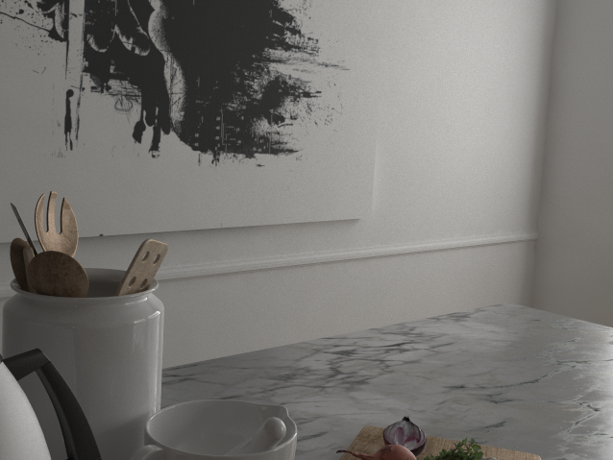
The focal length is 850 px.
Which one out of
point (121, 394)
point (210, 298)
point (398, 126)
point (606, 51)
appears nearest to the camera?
point (121, 394)

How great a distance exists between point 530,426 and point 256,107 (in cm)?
172

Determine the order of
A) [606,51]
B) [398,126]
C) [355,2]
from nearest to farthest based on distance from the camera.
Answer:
[355,2] < [398,126] < [606,51]

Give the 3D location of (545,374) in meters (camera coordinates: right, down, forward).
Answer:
(0.39, 0.24, 1.41)

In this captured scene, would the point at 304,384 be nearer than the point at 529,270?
Yes

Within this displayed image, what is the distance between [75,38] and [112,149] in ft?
1.05

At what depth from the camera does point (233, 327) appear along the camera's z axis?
9.24 feet

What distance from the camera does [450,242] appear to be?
3512mm

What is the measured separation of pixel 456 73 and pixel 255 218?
3.81 feet

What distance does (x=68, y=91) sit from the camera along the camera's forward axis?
226cm

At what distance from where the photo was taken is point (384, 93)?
10.3 feet

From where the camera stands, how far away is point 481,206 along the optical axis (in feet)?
11.9

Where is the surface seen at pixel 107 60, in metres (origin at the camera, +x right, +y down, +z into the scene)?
(-0.55, -0.47, 2.32)

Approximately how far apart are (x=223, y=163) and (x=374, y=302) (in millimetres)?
940

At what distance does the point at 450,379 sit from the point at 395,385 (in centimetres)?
10

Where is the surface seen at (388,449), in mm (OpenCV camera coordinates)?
(86, 232, 909)

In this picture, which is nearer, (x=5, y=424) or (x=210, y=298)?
(x=5, y=424)

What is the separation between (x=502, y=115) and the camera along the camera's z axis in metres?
3.64

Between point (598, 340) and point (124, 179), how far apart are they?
1369mm

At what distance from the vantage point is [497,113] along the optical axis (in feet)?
11.9

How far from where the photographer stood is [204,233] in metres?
2.68

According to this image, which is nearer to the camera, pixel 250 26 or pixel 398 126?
pixel 250 26

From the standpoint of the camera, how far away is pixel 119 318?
2.90 feet
